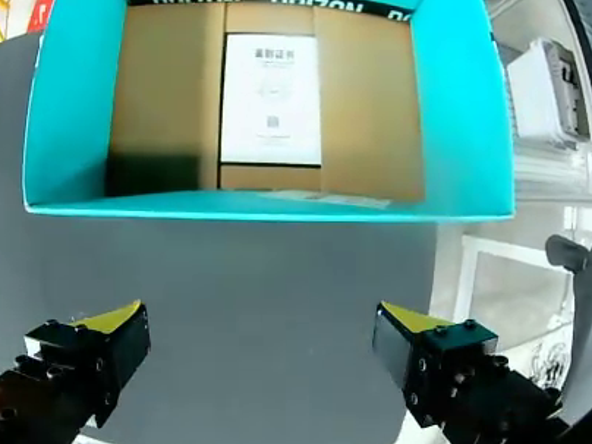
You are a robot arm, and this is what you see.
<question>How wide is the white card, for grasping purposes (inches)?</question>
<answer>Around 4.5 inches.</answer>
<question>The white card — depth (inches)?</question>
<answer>Around 13.7 inches.</answer>
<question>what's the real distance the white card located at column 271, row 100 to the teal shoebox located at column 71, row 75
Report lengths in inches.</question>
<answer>Around 8.8 inches.</answer>
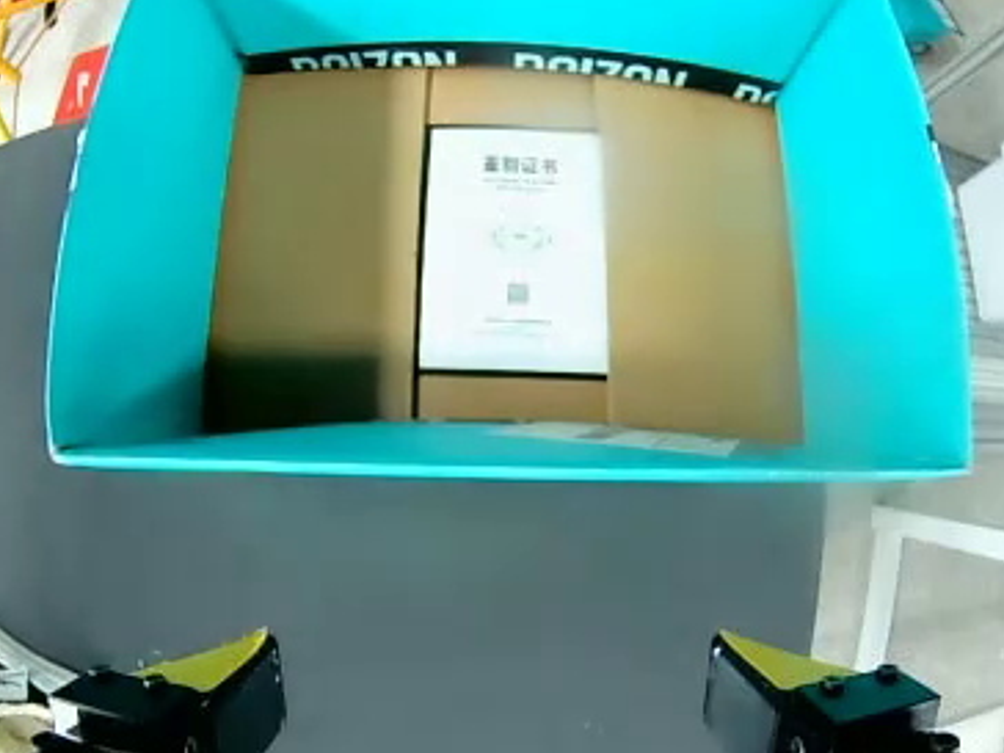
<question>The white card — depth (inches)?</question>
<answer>Around 13.7 inches.</answer>
